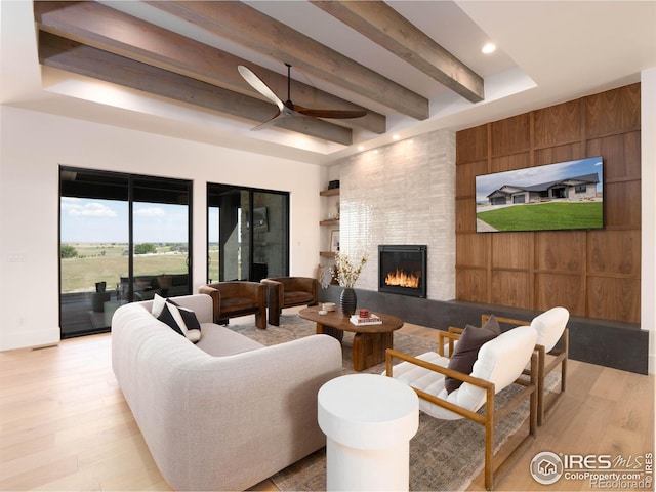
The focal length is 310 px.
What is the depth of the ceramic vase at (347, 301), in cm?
382.4
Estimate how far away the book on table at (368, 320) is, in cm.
342.0
